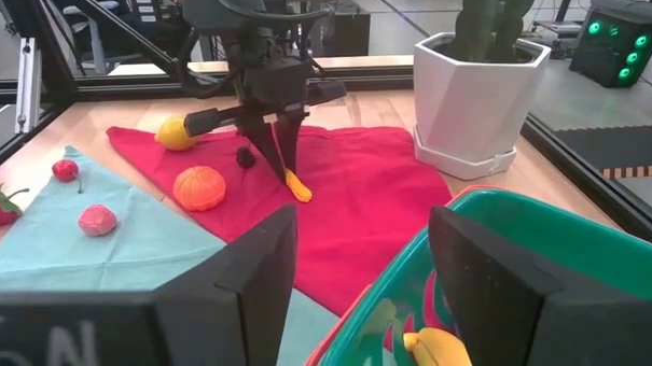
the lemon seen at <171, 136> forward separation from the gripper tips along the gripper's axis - 340 mm
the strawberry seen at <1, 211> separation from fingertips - 413 mm
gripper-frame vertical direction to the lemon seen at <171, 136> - down
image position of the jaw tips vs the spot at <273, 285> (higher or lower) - higher
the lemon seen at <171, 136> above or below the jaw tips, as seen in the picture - above
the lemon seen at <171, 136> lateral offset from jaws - 209 mm left
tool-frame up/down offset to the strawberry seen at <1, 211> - 106 mm down
